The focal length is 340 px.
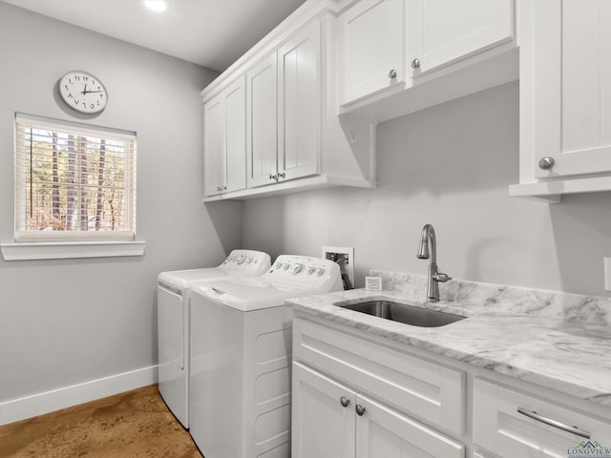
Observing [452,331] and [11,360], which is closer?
[452,331]

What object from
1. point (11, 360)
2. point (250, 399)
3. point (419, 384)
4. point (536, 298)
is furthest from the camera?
point (11, 360)

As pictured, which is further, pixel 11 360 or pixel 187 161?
pixel 187 161

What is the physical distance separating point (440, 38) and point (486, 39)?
18cm

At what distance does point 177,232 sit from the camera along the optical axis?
286 cm

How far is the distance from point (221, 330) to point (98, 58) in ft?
7.37

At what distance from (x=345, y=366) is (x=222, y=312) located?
699 millimetres

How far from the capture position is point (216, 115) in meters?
2.78

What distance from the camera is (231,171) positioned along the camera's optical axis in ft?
8.41

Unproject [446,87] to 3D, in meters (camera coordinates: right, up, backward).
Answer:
(0.60, 0.61, -1.44)

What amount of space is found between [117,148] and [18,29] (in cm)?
90

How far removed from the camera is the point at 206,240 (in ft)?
9.92

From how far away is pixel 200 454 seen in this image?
1.90 meters

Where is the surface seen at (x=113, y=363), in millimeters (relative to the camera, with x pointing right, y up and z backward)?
(-1465, -1022, -2574)

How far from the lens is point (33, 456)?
188 cm

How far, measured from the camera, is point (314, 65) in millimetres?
1764

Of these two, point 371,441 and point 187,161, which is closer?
point 371,441

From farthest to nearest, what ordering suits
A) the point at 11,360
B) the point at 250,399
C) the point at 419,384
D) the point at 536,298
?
the point at 11,360, the point at 250,399, the point at 536,298, the point at 419,384

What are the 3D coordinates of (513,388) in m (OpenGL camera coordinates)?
(0.51, -0.39, -0.82)

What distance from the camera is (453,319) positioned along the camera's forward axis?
4.60ft

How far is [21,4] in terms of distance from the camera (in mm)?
2191

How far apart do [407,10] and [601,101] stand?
0.83 metres

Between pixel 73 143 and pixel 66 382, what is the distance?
1.70m
